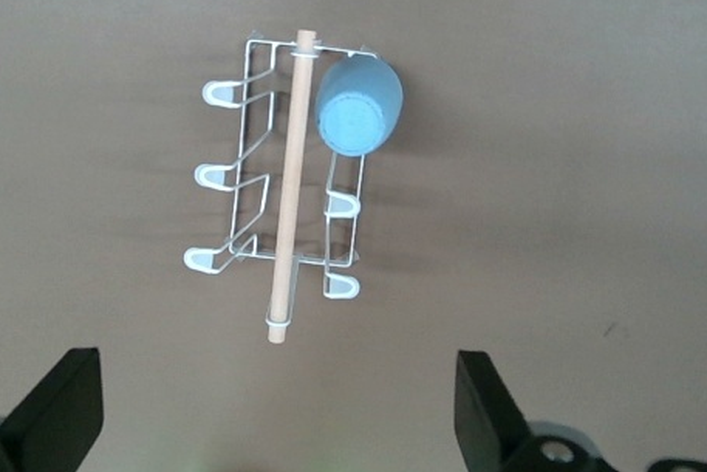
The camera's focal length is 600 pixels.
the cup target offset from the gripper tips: Right 45mm, then up 77mm, then forward 304mm
